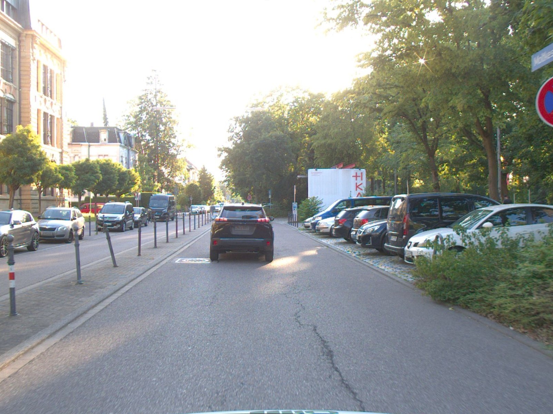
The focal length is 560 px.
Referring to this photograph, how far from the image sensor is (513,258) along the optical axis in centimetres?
818

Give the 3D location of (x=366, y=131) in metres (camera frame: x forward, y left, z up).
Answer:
(49.66, -8.00, 6.40)

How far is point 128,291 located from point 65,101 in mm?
55399

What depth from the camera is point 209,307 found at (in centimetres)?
847

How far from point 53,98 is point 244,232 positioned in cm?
5014

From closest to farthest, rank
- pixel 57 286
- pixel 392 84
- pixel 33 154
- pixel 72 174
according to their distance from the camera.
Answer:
pixel 57 286
pixel 392 84
pixel 33 154
pixel 72 174

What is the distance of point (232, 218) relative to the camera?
47.5 ft

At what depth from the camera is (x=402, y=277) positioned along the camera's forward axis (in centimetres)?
1208

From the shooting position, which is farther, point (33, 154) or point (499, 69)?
point (33, 154)

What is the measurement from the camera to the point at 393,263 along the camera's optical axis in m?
14.7

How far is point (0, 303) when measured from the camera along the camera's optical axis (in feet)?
28.6

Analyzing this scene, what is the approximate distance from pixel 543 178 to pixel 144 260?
23.4 metres

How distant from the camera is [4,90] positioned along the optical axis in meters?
47.4

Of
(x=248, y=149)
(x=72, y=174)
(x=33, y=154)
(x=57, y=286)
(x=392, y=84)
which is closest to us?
(x=57, y=286)

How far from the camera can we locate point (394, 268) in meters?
13.7

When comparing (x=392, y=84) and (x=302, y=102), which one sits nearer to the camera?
(x=392, y=84)

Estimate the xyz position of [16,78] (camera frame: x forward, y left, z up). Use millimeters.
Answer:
(50048, 23603, 11117)

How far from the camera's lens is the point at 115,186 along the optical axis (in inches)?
2258

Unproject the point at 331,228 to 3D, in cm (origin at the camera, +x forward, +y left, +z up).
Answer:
(2763, -271, -100)

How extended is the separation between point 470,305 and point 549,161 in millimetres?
23658

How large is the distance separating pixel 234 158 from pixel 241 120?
488 centimetres

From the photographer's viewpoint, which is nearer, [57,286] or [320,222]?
[57,286]

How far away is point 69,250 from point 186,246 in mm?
4307
